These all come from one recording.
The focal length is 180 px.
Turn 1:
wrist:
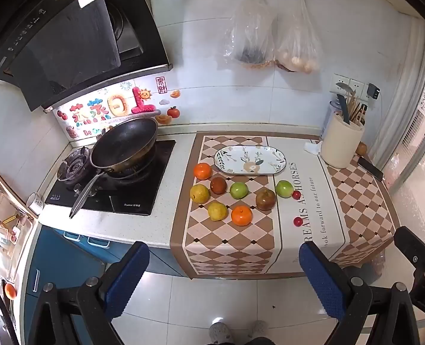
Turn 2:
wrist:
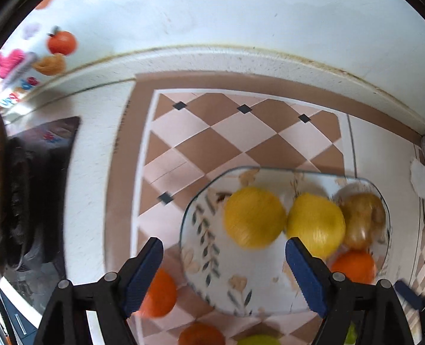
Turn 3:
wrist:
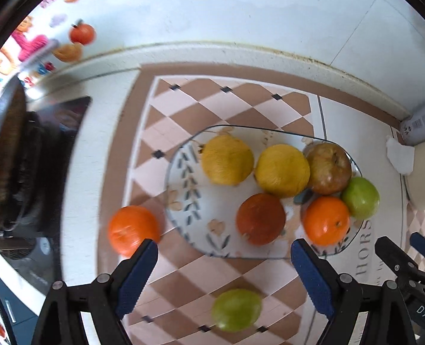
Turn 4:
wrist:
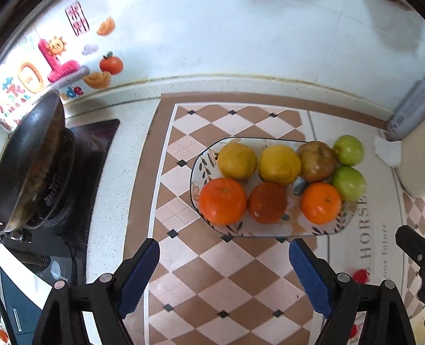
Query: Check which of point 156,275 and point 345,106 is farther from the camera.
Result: Point 345,106.
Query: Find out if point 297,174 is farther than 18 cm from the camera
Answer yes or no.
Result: Yes.
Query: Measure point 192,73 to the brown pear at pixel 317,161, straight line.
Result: 30.0 cm.
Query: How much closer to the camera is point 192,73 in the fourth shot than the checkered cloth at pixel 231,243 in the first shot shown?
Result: 13.7 cm.
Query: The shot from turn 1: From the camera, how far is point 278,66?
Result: 59.5 cm.
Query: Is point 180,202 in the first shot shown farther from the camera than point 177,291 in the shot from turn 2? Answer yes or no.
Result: Yes.
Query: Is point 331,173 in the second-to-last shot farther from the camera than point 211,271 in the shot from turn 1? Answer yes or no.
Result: No.
